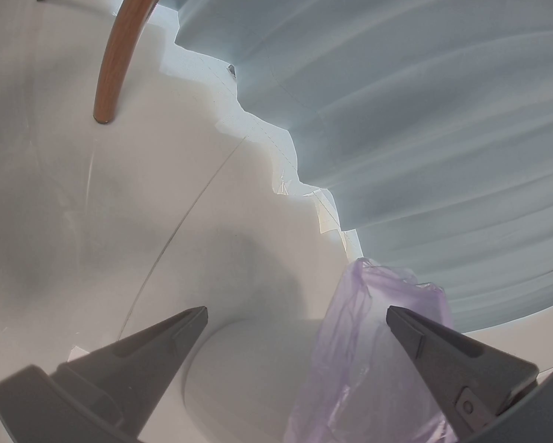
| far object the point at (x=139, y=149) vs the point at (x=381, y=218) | the point at (x=381, y=218) |
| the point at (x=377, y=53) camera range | 22.1 cm |
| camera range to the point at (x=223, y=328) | 23.5 cm |
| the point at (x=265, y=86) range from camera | 28.5 cm |
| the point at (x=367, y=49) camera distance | 21.5 cm |
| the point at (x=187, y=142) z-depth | 26.9 cm |
